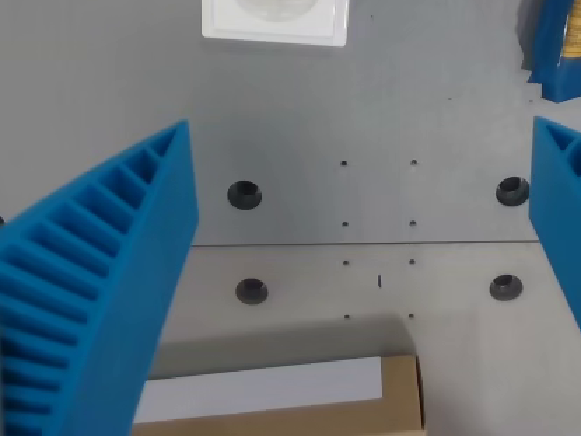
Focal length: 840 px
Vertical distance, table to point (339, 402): 1.6 inches
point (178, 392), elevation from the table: 0.8 inches
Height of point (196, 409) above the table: 1.4 inches
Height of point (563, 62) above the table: 1.4 inches
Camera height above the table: 15.3 inches
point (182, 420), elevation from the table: 1.7 inches
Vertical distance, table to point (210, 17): 1.9 inches
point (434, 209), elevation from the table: 0.0 inches
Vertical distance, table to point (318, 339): 0.0 inches
